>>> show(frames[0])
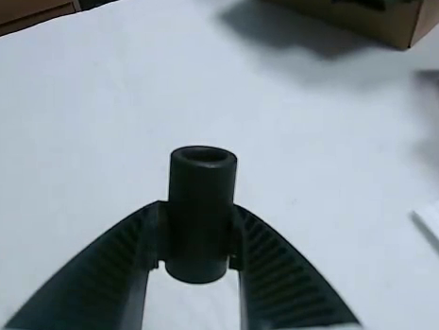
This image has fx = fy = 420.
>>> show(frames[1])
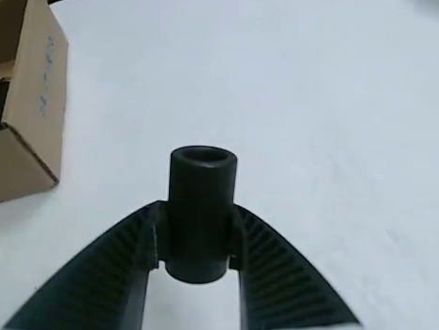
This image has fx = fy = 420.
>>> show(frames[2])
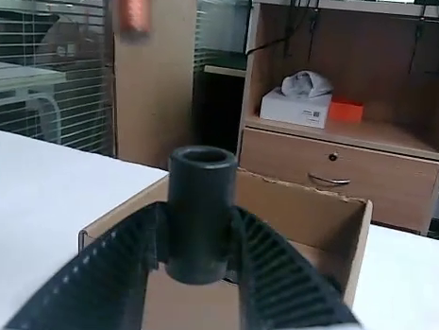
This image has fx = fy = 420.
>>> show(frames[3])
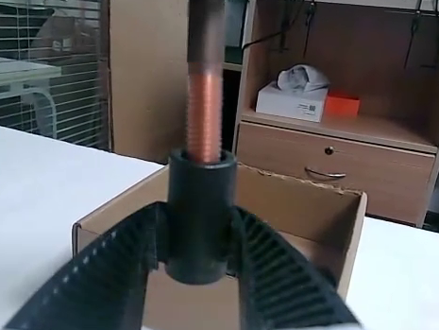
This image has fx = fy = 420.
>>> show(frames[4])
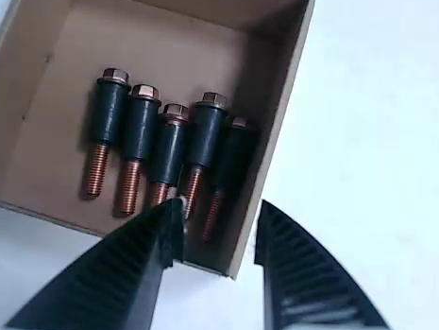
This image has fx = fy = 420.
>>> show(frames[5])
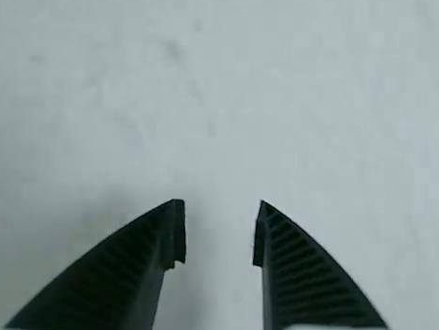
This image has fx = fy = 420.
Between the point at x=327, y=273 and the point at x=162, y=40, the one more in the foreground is the point at x=327, y=273.
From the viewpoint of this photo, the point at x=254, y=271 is 16.1 cm away.
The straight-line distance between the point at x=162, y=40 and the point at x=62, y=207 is 8.8 cm.
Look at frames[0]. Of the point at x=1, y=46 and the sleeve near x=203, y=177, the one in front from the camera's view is the sleeve near x=203, y=177.
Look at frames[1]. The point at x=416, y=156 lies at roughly 20.9 cm from the camera.
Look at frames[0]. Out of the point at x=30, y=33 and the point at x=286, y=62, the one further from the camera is the point at x=30, y=33.
